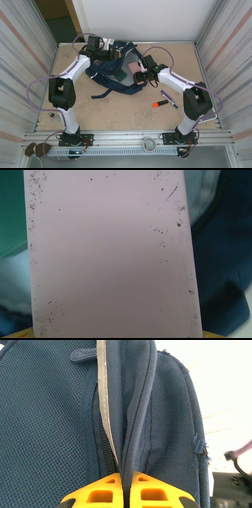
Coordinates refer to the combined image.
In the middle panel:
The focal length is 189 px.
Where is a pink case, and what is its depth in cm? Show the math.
Pixel: (112, 252)
Opposite edges: (31, 276), (194, 266)
Size in the image = √((194 − 31)² + (276 − 266)²) = 163 px
Actual size ≈ 6.2 cm
Depth = focal length × actual size / size in the image = 189 × 6.2 / 163 = 7.2 cm
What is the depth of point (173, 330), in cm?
6.9
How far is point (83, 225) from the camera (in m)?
0.07
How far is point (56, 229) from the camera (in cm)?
7.3
